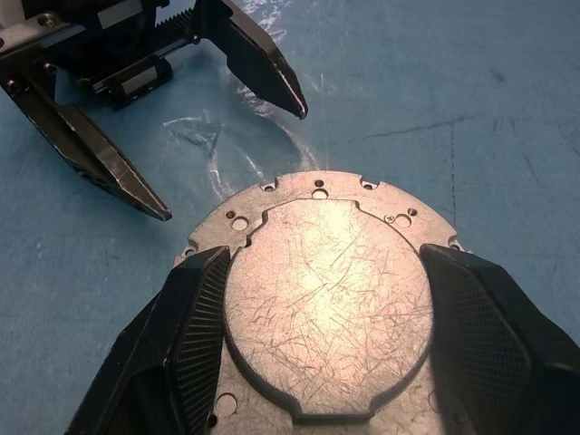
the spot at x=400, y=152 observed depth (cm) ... 19.4
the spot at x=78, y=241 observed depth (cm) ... 14.4
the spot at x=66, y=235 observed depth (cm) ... 14.4
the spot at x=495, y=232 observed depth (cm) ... 17.8
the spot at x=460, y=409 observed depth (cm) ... 8.2
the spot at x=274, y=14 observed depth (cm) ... 23.3
